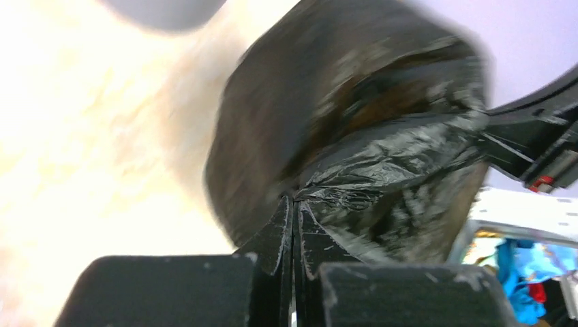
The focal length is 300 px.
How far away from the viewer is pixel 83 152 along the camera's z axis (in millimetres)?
363

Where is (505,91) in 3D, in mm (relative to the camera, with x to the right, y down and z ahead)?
(480, -164, 661)

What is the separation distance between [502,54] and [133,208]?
77.4 centimetres

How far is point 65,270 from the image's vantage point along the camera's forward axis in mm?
351

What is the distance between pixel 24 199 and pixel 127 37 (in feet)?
0.771

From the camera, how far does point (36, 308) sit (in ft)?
1.103

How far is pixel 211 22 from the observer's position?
452 mm

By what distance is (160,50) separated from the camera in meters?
0.413

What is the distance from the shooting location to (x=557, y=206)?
0.441m

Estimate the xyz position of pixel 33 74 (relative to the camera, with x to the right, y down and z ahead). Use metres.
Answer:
(-0.305, -0.104, 0.340)

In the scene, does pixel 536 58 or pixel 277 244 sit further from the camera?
pixel 536 58

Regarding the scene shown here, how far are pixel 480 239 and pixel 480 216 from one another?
35.7 cm

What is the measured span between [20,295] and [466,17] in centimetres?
91.2

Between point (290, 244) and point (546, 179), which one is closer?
point (290, 244)

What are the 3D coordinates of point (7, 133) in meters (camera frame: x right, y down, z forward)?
(-0.322, -0.033, 0.327)

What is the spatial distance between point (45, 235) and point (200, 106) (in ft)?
0.813

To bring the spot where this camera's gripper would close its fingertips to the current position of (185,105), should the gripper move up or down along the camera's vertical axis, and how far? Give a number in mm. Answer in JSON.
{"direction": "up", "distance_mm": 103}

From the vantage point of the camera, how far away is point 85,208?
363 millimetres

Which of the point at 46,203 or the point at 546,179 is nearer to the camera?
the point at 546,179

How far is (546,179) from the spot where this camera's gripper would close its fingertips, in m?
0.230

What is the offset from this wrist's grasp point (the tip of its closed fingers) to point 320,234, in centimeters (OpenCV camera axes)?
(0.9, 0.4, -5.2)

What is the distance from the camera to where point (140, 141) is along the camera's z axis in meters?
0.397

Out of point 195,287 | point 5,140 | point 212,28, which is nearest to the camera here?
point 195,287

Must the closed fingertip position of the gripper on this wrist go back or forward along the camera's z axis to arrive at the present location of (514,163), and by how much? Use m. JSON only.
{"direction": "forward", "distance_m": 0.110}

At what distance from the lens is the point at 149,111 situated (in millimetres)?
404

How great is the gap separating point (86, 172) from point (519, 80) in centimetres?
81.8

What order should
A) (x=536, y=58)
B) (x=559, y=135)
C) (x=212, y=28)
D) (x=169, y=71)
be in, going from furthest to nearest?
(x=536, y=58) → (x=212, y=28) → (x=169, y=71) → (x=559, y=135)
